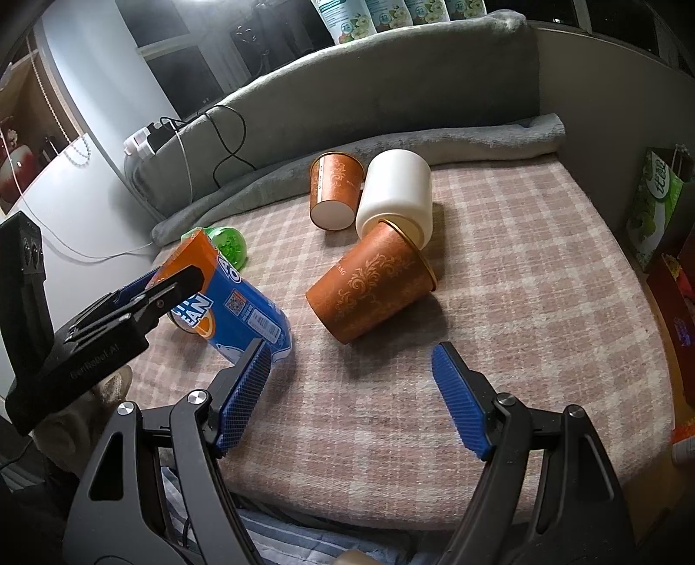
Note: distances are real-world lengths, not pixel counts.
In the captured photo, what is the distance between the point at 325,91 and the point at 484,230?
28.3 centimetres

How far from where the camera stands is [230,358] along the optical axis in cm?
18.8

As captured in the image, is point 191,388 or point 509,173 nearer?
point 191,388

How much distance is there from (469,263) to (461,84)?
25.7cm

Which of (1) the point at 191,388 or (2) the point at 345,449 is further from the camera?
(1) the point at 191,388

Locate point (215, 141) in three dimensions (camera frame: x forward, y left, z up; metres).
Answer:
(0.386, 0.235, 0.235)

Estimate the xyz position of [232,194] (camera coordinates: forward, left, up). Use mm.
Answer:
(446, 215, 147)

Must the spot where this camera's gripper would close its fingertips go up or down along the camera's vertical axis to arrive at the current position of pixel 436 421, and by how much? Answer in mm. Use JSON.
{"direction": "down", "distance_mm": 62}

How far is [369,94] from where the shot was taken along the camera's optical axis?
0.311 meters

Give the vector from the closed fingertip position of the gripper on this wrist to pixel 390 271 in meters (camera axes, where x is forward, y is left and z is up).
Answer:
(0.050, -0.027, 0.039)

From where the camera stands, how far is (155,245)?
57.6cm

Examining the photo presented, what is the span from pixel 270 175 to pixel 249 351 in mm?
370

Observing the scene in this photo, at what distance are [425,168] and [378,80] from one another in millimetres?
167

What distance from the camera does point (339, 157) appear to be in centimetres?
30.9

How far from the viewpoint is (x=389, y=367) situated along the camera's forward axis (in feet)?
0.631

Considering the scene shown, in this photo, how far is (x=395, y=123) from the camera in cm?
34.1

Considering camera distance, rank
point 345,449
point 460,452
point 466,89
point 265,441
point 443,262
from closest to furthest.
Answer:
point 460,452 → point 345,449 → point 265,441 → point 443,262 → point 466,89

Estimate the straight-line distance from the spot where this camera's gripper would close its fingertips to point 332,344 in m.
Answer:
0.098

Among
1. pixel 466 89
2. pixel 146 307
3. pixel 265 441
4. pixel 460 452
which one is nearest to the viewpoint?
pixel 146 307

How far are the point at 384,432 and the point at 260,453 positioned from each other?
0.107 m

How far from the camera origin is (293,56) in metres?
0.846

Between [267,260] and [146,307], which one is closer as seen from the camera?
[146,307]

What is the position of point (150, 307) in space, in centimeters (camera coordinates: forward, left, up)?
(11.6, 10.8, -1.8)

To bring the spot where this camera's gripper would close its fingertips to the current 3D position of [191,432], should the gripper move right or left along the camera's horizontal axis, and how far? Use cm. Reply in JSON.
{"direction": "left", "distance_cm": 4.5}

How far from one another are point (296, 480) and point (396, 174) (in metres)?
0.272

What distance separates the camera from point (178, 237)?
50.8cm

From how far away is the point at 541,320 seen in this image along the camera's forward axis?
6.45 inches
